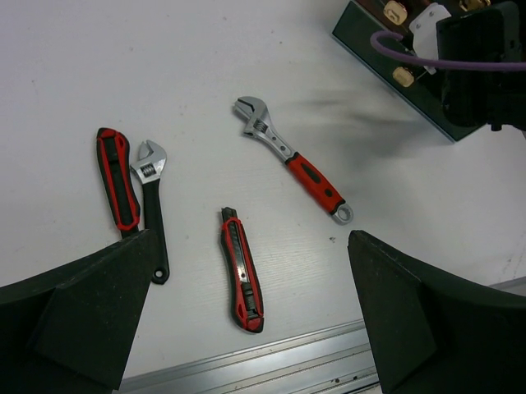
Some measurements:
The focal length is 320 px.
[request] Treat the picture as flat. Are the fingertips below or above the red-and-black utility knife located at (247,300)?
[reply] above
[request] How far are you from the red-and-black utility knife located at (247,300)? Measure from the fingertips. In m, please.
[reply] 0.258 m
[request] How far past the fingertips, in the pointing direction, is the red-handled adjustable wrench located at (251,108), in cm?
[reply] 33.8 cm
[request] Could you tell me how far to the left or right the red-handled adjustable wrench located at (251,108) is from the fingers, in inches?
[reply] 0.6 in to the left
